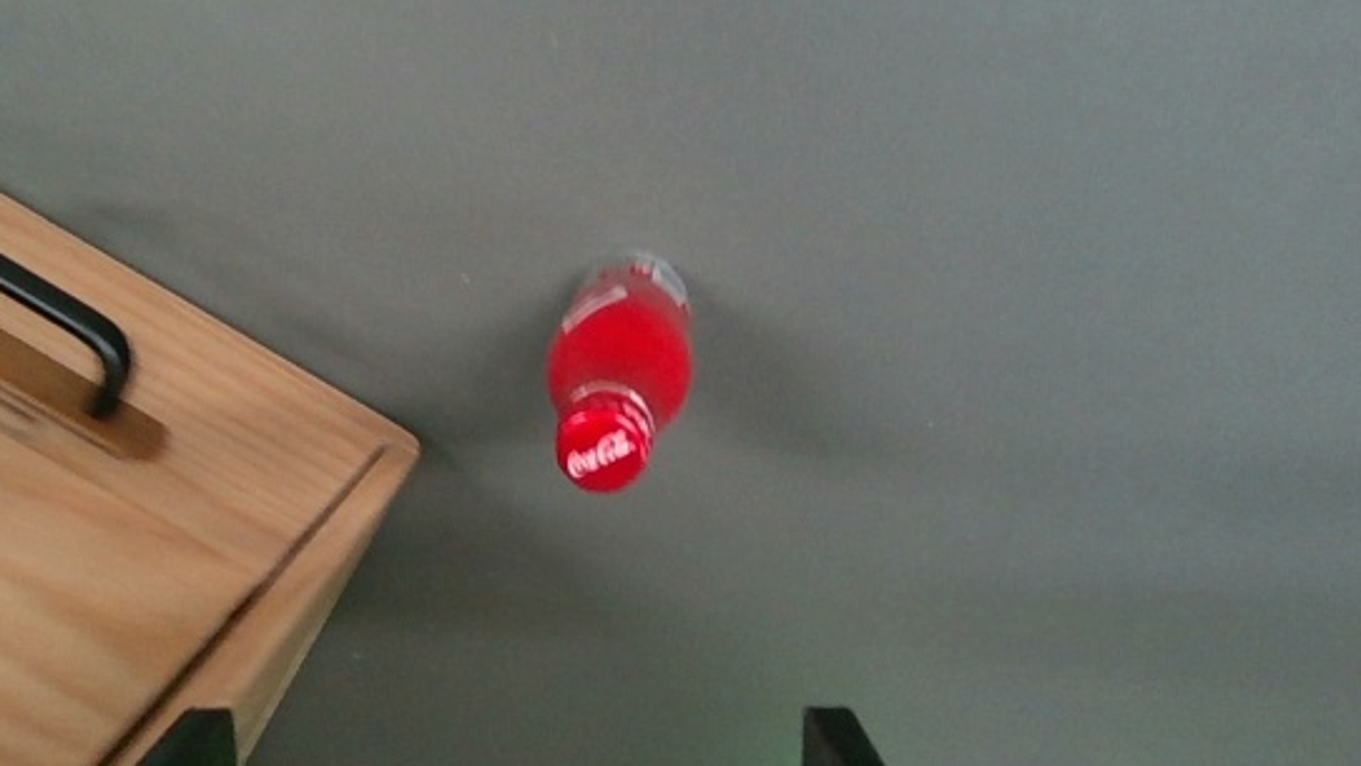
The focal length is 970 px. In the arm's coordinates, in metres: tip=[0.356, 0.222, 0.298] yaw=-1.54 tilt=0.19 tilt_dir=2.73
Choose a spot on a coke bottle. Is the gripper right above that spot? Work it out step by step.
Coke bottle: at (618, 383)
Going straight down, the gripper lands at: (573, 446)
Offset right in the image ≈ 0.011 m
Offset up in the image ≈ 0.009 m
Image right, in the arm's axes = (cos(yaw), sin(yaw)) = (cos(-1.54), sin(-1.54)) = (0.031, -1.000)
Image up, in the arm's axes = (-sin(yaw), cos(yaw)) = (1.000, 0.031)
Move = offset right * image right + offset up * image up = 0.011 * (0.031, -1.000) + 0.009 * (1.000, 0.031) = (0.009, -0.011) m
Goal = tip + move = (0.356, 0.222) + (0.009, -0.011) = (0.365, 0.211) m
Length of the move = sqrt(0.009^2 + (-0.011)^2) = 0.014 m
Lined up (within 0.02 m)? 0.014 < 0.02, so yes
